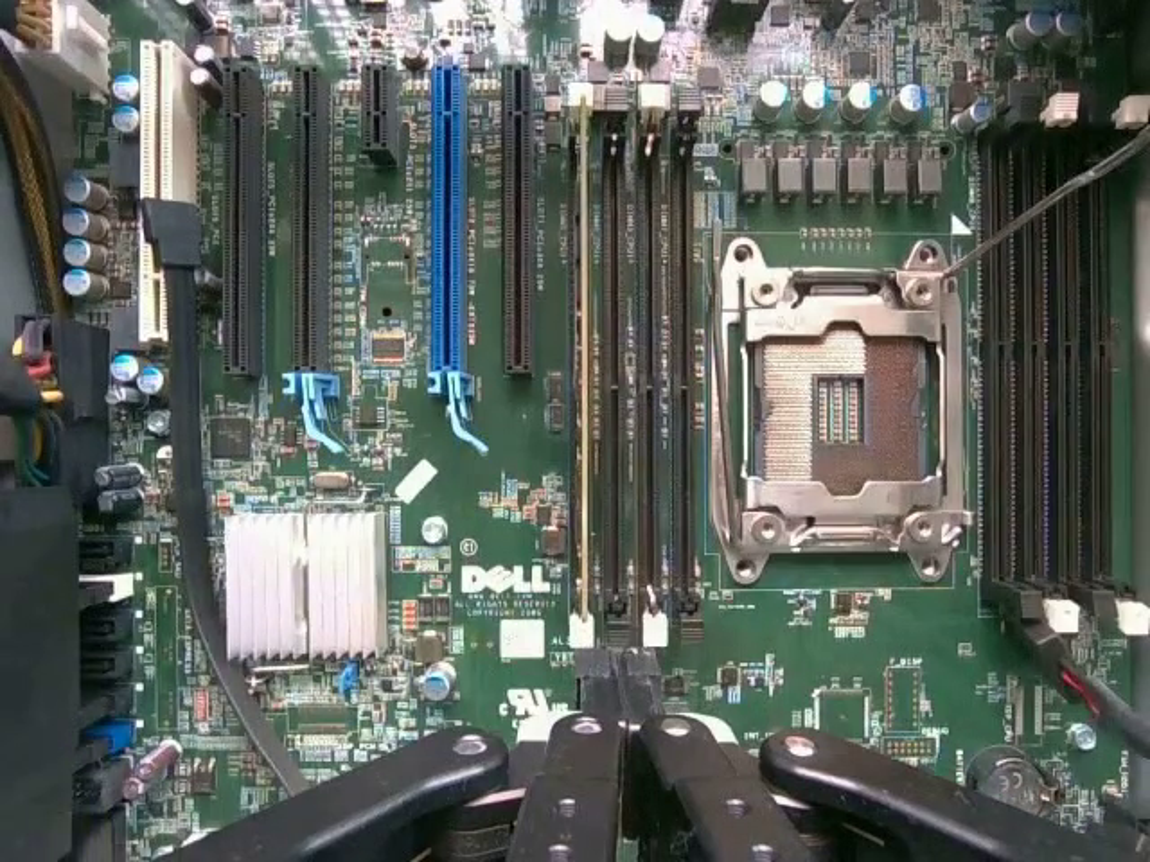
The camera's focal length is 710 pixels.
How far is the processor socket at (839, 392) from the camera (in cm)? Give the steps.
True size: about 8.4 cm
Edge pixels: (838, 271), (841, 553)
Apparent size = sqrt((841 - 838)^2 + (553 - 271)^2) = 282 px
Depth = focal length * true size / apparent size = 710 * 8.4 / 282 = 21.1 cm
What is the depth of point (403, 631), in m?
0.21
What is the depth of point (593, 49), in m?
0.21
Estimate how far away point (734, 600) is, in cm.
21.3
